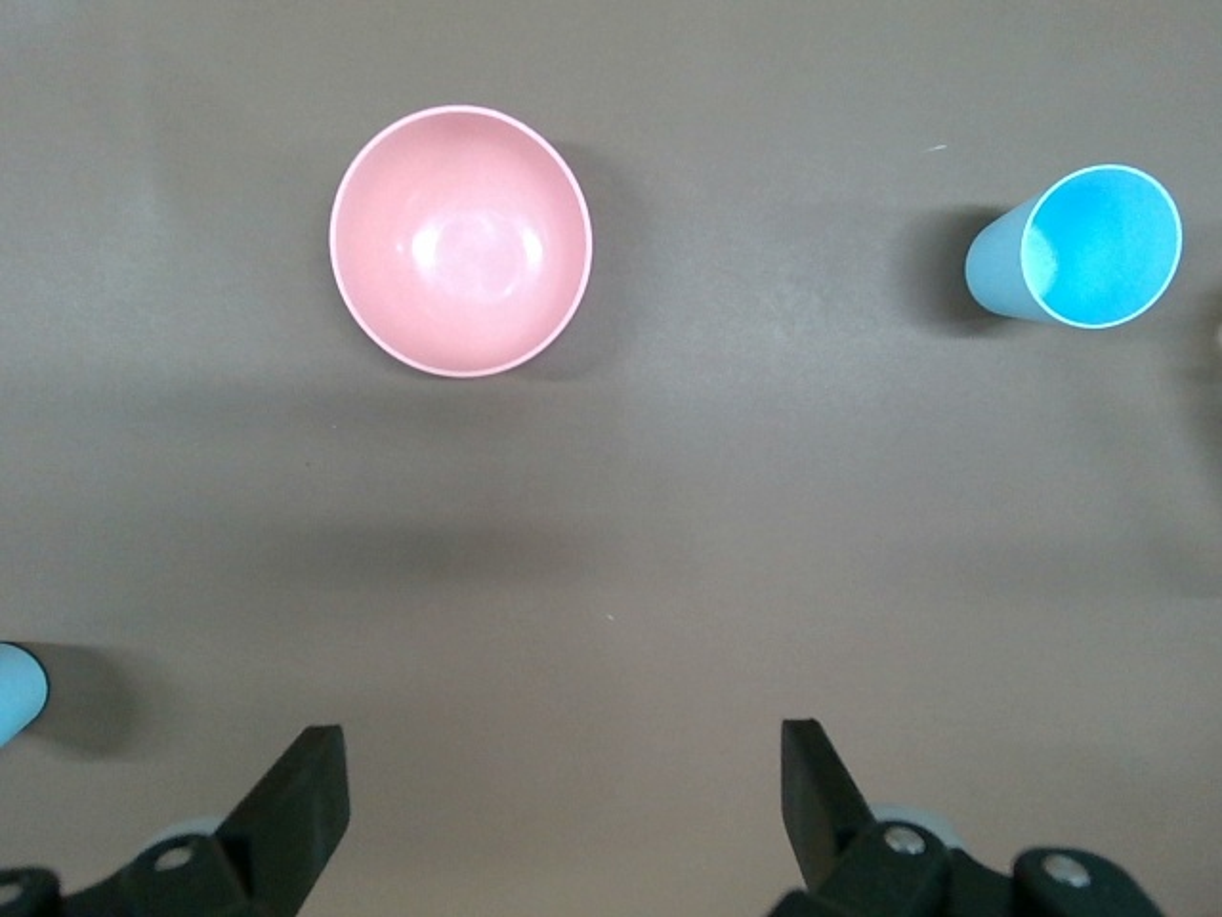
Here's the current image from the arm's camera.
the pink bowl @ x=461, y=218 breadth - 13 centimeters
